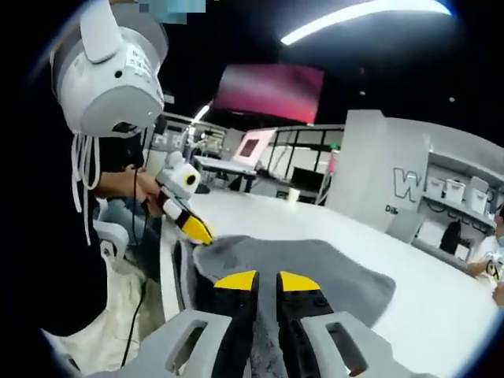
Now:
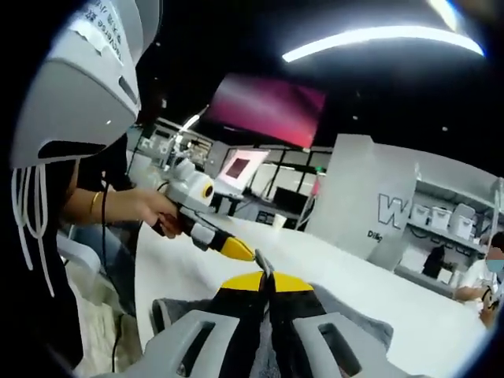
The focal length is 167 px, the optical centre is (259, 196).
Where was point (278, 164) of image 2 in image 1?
[293, 146]
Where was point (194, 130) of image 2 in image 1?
[206, 120]
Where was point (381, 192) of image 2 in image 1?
[396, 166]
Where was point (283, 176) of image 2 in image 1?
[299, 157]
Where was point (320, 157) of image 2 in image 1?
[334, 135]
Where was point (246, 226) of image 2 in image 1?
[261, 200]
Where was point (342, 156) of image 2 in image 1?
[353, 132]
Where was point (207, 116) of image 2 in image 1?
[215, 104]
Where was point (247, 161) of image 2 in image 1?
[257, 141]
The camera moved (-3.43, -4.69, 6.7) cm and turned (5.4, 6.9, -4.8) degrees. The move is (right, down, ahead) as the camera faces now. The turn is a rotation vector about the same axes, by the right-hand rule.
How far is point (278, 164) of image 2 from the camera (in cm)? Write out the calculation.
Match in image 1: (293, 146)
Lens distortion: small
With the camera's turn undone = (293, 146) rotated by (-5.4, -6.9, 4.8) degrees = (275, 166)
Shift in x = 275 - 278 = -3 px, too small to triangulate
Depth ≈ 475.0 cm
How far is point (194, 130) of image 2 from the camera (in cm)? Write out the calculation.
Match in image 1: (206, 120)
Lens distortion: too large to triangulate
Depth ≈ 507.2 cm
